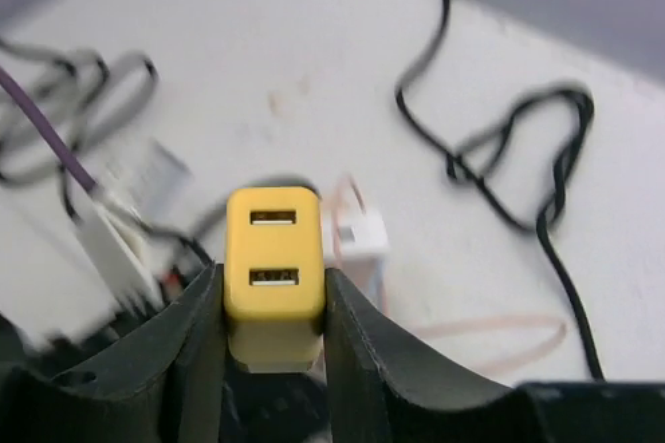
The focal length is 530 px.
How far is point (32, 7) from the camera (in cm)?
59.2
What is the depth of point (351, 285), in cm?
12.8
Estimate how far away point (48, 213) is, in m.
0.445
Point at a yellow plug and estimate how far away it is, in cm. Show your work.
Location: (274, 242)
Endpoints: (224, 279), (323, 279)
Size in pixels = 323 - 224 = 99 px
Real size ≈ 2.4 cm
Distance from the camera = focal length · real size / size in pixels = 530 · 2.4 / 99 = 12.8 cm
